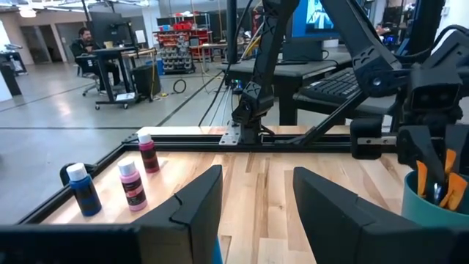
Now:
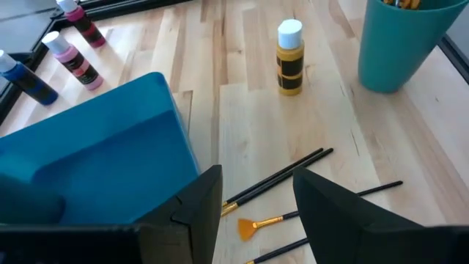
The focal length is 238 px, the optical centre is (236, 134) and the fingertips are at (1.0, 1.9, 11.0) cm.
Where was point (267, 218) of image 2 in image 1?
out of view
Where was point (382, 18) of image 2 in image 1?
[421, 210]
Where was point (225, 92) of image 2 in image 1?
[264, 245]
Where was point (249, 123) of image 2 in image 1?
out of view
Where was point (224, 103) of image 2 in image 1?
[263, 258]
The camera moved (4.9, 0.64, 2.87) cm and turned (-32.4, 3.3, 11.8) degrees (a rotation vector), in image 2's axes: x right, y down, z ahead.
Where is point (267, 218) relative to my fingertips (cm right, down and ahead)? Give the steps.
Same point in image 1: out of view, so can't triangulate
Estimated depth ≈ 25.2 cm
Right of the camera = (x − centre x) × depth / focal length = (267 − 236) × 25.2 / 238 = 3.3 cm
Down from the camera = (y − centre y) × depth / focal length = (218 − 134) × 25.2 / 238 = 8.9 cm
From the fingertips = (right, down, depth) − fingertips = (3.3, 8.9, 25.2) − (1.0, 1.9, 11.0) = (2.3, 7.0, 14.2) cm
If I closed now, would that point be between the fingertips? no
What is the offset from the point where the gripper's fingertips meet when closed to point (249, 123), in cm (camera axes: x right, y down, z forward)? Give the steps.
Same point in image 1: out of view, so can't triangulate
Estimated depth ≈ 32.3 cm
Right of the camera = (x − centre x) × depth / focal length = (249 − 236) × 32.3 / 238 = 1.8 cm
Down from the camera = (y − centre y) × depth / focal length = (123 − 134) × 32.3 / 238 = -1.5 cm
From the fingertips = (right, down, depth) − fingertips = (1.8, -1.5, 32.3) − (1.0, 1.9, 11.0) = (0.8, -3.4, 21.3) cm
If I closed now, would that point be between the fingertips? no
